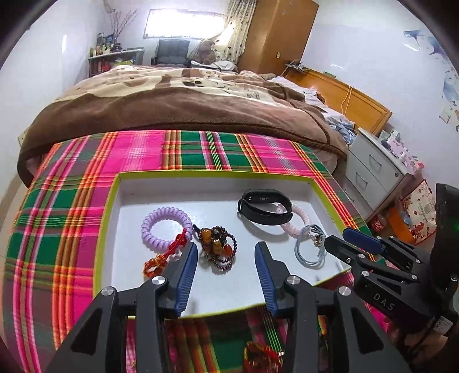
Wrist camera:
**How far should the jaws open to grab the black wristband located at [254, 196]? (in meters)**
Around 0.069 meters across.

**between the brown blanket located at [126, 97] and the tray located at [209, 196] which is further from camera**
The brown blanket is the farther one.

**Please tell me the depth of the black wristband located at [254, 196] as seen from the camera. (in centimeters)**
I'd estimate 22.2 centimeters.

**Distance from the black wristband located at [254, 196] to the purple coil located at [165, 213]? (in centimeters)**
That's roughly 11.1 centimeters.

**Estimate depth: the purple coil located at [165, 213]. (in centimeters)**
Approximately 18.6 centimeters.

